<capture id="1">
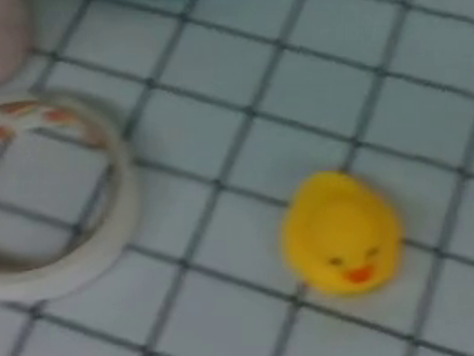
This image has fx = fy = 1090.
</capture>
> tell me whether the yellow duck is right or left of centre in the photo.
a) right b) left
a
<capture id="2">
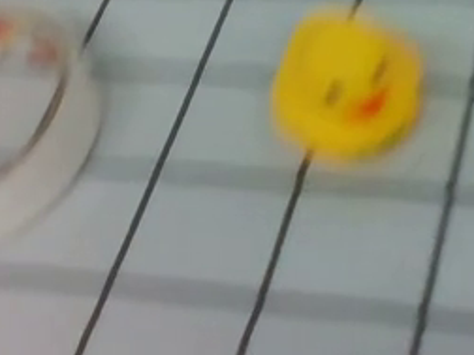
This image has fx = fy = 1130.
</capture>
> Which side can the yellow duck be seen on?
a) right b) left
a
